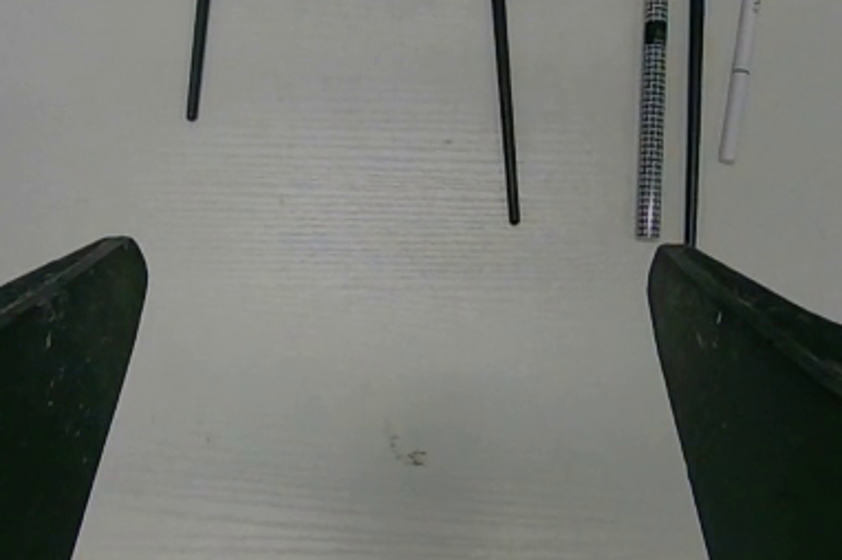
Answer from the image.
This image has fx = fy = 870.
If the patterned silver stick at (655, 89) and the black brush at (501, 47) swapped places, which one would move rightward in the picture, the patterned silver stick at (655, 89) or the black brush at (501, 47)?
the black brush
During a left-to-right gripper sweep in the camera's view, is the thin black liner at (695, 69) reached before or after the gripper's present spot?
after
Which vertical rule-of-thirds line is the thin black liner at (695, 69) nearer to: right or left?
right
